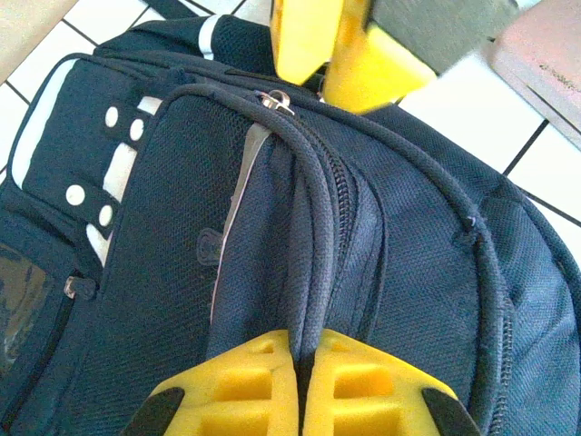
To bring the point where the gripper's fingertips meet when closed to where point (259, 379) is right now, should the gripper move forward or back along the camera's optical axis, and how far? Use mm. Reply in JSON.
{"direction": "back", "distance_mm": 22}

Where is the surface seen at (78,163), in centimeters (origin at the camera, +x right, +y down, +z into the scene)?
(-14.6, -4.0, 24.8)

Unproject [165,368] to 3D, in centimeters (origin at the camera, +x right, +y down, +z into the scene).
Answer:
(-5.3, 6.3, 15.3)

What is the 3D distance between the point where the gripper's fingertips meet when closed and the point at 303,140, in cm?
5.9

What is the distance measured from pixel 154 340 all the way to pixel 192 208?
0.061m

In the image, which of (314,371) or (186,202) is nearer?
(314,371)

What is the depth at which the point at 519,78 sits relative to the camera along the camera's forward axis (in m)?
0.264

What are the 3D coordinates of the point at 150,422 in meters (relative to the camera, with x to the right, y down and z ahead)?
(-0.021, 0.031, 0.055)

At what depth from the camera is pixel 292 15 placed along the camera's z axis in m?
0.180

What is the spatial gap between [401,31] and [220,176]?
8.3 centimetres

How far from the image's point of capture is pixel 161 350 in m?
0.155

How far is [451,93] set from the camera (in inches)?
11.26

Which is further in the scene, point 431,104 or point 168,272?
point 431,104

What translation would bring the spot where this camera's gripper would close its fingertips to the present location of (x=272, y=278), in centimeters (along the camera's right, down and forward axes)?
(-0.6, -1.6, 1.9)

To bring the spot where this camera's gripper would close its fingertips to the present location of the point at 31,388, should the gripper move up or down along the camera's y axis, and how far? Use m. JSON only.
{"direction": "down", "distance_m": 0.079}

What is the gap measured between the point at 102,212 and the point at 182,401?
20.1 centimetres

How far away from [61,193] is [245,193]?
19.5cm

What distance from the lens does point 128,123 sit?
22.9 centimetres

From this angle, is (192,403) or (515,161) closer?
(192,403)

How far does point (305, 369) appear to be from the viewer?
76mm

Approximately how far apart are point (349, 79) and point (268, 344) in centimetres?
9.9

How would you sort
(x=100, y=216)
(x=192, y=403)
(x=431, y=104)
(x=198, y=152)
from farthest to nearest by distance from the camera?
(x=431, y=104)
(x=100, y=216)
(x=198, y=152)
(x=192, y=403)

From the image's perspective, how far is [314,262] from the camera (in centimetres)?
8.7

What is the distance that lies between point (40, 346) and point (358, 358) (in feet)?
0.847

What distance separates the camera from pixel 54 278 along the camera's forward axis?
25.0 centimetres

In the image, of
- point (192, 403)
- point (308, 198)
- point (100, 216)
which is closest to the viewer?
point (192, 403)

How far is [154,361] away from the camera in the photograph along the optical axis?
0.157m
